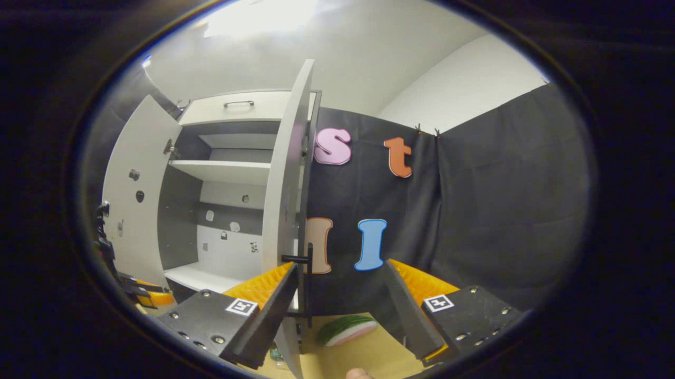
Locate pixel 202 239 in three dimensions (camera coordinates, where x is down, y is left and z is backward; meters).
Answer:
(0.234, 0.605, -0.553)

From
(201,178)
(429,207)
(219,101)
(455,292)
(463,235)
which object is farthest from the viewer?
(429,207)

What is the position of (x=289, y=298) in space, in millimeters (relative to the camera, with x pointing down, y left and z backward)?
(104, 41, -116)

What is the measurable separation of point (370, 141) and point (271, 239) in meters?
0.846

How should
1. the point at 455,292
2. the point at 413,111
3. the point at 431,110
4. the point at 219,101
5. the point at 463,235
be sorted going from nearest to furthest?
the point at 455,292, the point at 219,101, the point at 463,235, the point at 431,110, the point at 413,111

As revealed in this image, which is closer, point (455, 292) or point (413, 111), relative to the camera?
point (455, 292)

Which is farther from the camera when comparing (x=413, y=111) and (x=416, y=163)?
(x=413, y=111)

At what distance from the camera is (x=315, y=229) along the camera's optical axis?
2.455ft

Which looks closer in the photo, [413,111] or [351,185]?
[351,185]

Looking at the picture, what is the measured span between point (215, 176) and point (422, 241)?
3.427 feet

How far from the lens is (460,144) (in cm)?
74.1

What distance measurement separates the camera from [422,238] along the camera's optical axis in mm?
813

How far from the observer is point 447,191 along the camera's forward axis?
81.6cm

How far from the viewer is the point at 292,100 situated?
18.0cm

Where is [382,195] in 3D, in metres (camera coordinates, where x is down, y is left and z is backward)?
(0.009, -0.225, -0.823)

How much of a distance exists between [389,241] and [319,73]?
182.2cm

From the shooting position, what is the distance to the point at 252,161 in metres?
0.652

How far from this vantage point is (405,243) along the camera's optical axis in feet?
2.632

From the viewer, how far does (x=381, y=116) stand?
1.883 m

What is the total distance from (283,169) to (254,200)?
0.580 metres

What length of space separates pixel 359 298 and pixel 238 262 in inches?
25.51

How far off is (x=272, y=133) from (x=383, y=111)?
6.012 ft

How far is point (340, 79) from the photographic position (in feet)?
4.610
